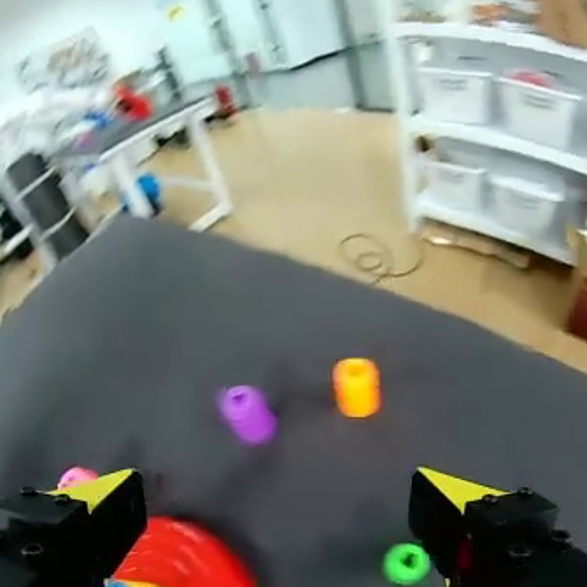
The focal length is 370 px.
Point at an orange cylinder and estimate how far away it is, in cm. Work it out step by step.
Pixel: (354, 375)
Opposite edges: (335, 387), (379, 387)
Size in pixels = 379 - 335 = 44 px
True size ~ 3.9 cm
Depth = focal length * true size / size in pixels = 370 * 3.9 / 44 = 32.8 cm
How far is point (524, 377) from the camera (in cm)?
31.2
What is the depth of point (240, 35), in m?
2.955
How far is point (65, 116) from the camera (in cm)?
159.3
